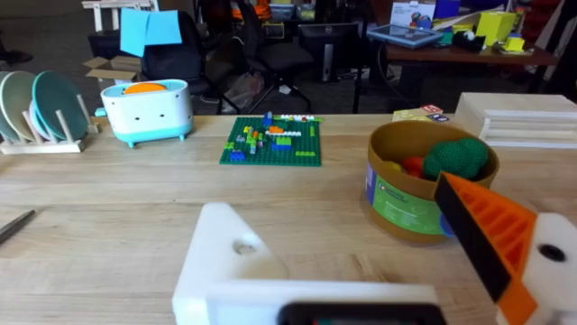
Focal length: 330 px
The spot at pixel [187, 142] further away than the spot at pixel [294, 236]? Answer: yes
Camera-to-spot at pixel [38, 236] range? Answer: About 39.7 centimetres from the camera.
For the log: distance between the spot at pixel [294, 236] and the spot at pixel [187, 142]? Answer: It comes to 28.6 centimetres.
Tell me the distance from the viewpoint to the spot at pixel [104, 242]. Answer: Around 38.8 centimetres.
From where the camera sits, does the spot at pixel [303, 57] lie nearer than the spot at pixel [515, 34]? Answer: no
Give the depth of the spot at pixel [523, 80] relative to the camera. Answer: Roughly 291.9 centimetres from the viewpoint.
